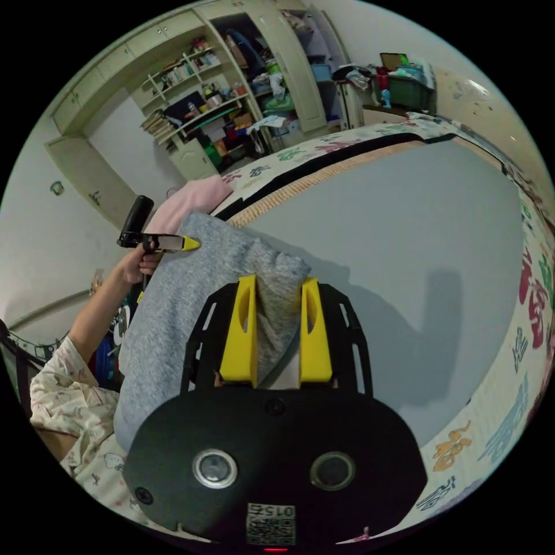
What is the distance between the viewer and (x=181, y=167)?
2.126 metres

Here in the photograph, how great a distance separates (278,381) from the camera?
221 millimetres

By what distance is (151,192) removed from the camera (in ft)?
8.457

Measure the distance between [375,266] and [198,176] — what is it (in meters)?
3.159

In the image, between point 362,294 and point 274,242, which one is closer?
point 362,294

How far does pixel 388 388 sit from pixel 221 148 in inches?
140.95

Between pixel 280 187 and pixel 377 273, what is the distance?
0.442 metres

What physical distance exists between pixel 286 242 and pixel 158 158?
367.0 cm

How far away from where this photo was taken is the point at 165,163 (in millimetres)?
2308

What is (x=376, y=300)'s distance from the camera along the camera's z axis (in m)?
0.238

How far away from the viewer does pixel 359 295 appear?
0.248m

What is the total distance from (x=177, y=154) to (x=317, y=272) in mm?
3082

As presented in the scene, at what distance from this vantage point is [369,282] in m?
0.255

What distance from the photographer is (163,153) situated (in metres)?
2.139

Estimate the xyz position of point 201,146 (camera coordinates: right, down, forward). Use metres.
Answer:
(-1.202, -2.185, 2.017)

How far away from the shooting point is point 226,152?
2.496 metres

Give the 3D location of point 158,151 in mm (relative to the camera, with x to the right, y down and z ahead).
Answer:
(-2219, -2431, 2062)

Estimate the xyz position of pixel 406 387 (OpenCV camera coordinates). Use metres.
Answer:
(0.191, 0.156, 0.161)

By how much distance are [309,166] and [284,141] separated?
2.809 metres
